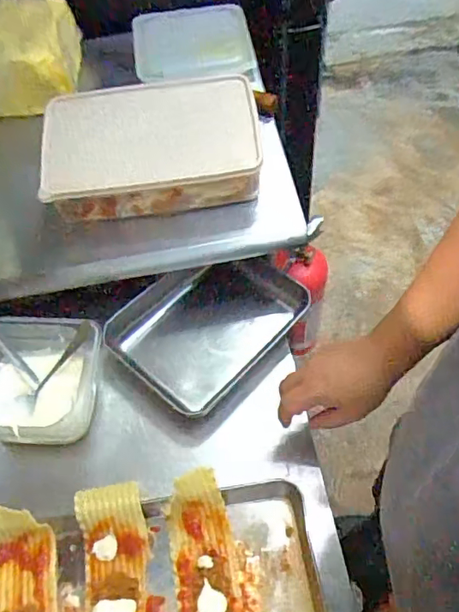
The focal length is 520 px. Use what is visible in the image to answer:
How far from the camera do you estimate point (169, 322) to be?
2.442 feet

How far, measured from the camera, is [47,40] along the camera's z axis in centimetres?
77.9

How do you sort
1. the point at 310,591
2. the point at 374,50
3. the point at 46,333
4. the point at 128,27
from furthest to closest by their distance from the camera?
1. the point at 374,50
2. the point at 128,27
3. the point at 46,333
4. the point at 310,591

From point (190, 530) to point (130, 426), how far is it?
0.546 feet

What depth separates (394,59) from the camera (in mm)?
2078

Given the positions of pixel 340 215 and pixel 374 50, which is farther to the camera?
pixel 374 50

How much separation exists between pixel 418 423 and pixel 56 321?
477 millimetres

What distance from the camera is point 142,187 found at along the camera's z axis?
0.682 m

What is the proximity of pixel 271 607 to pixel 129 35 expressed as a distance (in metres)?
0.853

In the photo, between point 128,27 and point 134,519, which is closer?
point 134,519

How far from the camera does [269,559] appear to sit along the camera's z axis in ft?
1.914

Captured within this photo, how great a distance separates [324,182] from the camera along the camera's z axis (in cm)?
187.0

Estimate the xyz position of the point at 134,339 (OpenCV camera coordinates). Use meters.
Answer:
(-0.131, 0.050, 0.733)

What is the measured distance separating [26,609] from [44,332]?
326 mm

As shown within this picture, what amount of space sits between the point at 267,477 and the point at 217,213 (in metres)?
0.394

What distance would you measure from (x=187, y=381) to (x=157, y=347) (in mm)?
63

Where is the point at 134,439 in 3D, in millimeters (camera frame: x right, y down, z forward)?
(-127, 181, 694)

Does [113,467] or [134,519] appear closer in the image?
[134,519]

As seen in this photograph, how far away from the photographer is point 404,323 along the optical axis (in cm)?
53.8

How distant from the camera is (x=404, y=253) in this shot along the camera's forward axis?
5.592ft

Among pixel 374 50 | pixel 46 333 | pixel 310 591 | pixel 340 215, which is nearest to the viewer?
pixel 310 591

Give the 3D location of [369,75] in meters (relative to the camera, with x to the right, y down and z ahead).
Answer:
(0.534, -0.861, 2.077)

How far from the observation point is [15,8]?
74.6 cm
